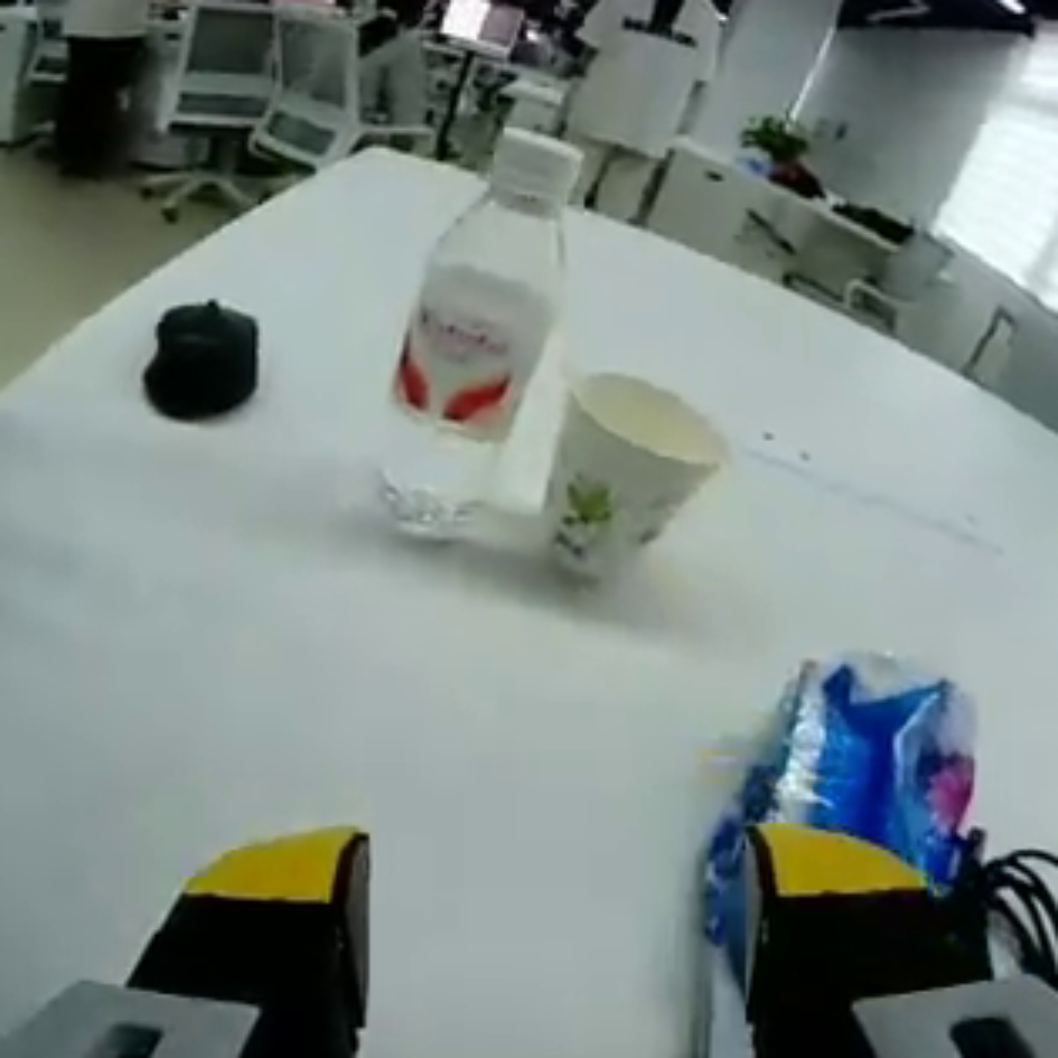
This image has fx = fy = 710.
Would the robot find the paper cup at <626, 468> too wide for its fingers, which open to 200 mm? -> No.
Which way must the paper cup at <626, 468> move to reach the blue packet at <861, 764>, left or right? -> right
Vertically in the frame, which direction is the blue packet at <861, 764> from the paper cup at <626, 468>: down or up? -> down
